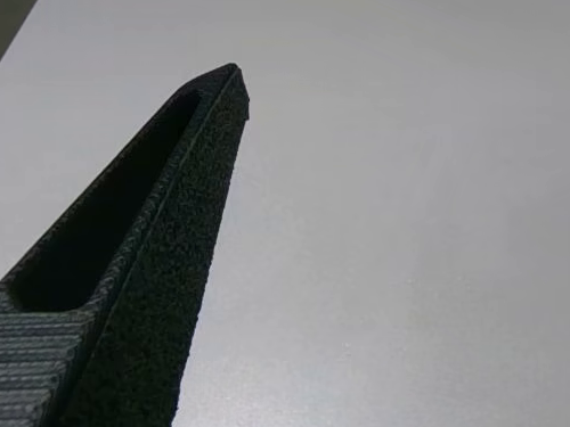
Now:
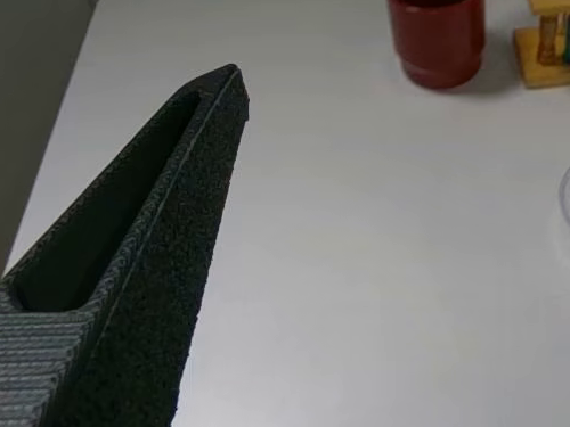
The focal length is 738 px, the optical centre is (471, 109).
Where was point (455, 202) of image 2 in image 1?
[526, 15]
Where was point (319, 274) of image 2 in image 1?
[358, 76]
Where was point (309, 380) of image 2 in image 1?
[334, 179]
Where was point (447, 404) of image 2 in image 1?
[502, 215]
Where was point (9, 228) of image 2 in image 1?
hidden
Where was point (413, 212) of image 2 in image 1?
[475, 22]
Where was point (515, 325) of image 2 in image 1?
out of view
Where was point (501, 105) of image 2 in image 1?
out of view
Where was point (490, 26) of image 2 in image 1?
out of view
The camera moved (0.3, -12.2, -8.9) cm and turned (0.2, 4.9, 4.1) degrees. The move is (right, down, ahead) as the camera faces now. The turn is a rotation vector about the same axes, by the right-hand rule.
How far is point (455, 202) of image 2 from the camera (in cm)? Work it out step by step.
Match in image 1: (526, 15)
Lens distortion: small
Corrected for the turn = (526, 15) rotated by (-0.2, -4.9, -4.1) degrees = (456, 16)
Parallax in y = 16 - 202 = -186 px
Pixels from centre = 16 - 109 = -93 px
Depth = (focal length * move down - pixels from centre * move ahead) / parallax = (738 * (-12.2) - (-93) * (-8.9)) / (-186) = (-9003.6 - 827.7) / (-186) = -9831.3 / (-186) = 52.9 cm
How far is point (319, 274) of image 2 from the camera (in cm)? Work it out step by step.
Match in image 1: (358, 76)
Lens distortion: small
Corrected for the turn = (358, 76) rotated by (-0.2, -4.9, -4.1) degrees = (290, 89)
Parallax in y = 89 - 274 = -185 px
Pixels from centre = 89 - 109 = -20 px
Depth = (focal length * move down - pixels from centre * move ahead) / parallax = (738 * (-12.2) - (-20) * (-8.9)) / (-185) = (-9003.6 - 178) / (-185) = -9181.6 / (-185) = 49.6 cm
